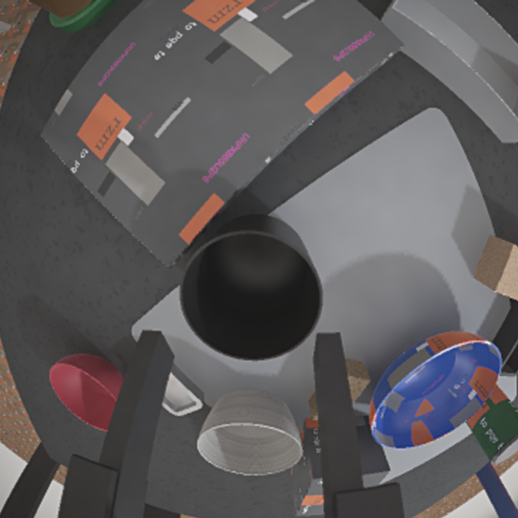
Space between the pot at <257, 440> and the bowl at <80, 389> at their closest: 83 mm
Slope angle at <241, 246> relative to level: 0°
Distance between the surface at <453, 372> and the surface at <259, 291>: 265 mm
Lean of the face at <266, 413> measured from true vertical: 8°
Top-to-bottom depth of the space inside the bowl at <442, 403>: 53 mm
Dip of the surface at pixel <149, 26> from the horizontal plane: 0°
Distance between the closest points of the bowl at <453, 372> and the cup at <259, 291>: 106 mm
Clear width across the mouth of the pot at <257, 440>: 106 mm
